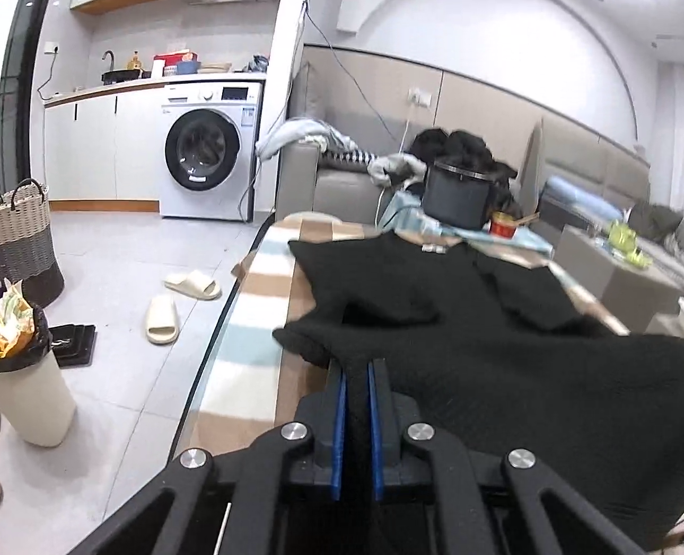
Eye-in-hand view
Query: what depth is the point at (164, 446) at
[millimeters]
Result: ~603 millimeters.
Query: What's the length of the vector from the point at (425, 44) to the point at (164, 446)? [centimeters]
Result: ~271.8 centimeters.
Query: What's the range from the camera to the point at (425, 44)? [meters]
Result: ~1.939 meters.
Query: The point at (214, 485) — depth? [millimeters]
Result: ~61 millimeters.
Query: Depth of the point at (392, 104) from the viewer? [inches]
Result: ~83.3 inches.
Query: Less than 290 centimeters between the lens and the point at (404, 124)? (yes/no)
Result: Yes.
